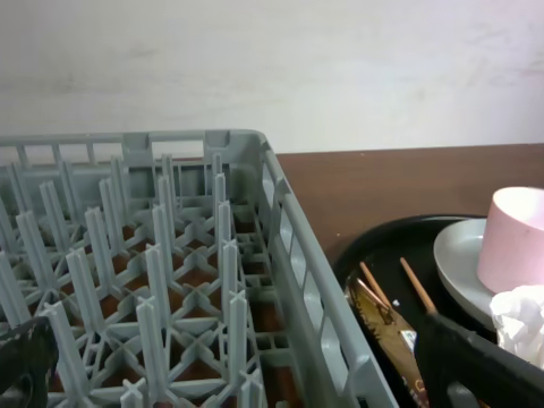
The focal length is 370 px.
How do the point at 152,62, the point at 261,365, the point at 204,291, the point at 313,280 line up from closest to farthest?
the point at 313,280 → the point at 261,365 → the point at 204,291 → the point at 152,62

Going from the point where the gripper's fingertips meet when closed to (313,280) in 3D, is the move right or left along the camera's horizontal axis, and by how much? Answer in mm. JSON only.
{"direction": "right", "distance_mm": 35}

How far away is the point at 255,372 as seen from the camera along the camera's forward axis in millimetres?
256

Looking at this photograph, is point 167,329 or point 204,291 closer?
point 167,329

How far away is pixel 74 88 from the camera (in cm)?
51.9

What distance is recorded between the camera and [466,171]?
0.620 m

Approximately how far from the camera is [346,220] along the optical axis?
47.0cm

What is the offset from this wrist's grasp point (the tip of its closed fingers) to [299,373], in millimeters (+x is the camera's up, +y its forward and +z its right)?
(-85, 165, 29)

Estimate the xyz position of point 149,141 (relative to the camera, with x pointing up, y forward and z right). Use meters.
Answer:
(0.074, 0.422, -0.145)

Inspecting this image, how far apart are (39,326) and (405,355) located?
0.808ft

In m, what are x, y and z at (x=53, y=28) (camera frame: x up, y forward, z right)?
(0.241, 0.477, -0.299)

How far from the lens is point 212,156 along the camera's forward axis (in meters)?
0.437

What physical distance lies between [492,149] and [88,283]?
2.371ft

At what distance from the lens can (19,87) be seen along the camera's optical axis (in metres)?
0.501

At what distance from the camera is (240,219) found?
0.443 m

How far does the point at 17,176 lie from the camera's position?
0.400 m

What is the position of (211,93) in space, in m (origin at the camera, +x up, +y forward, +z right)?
(0.172, 0.568, -0.095)

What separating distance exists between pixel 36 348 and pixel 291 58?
558 mm

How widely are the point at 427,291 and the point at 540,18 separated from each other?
0.541 meters

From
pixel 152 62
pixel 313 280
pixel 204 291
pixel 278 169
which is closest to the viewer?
pixel 313 280

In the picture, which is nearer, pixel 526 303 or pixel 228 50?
pixel 526 303

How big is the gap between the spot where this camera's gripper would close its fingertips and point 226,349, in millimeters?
201

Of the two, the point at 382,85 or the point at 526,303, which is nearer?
the point at 526,303

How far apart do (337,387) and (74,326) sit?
8.08 inches

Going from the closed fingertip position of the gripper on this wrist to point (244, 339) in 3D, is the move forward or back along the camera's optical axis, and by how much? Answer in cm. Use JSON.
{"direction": "forward", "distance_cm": 13.1}

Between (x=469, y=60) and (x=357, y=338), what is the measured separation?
612 millimetres

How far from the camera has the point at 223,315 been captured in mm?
289
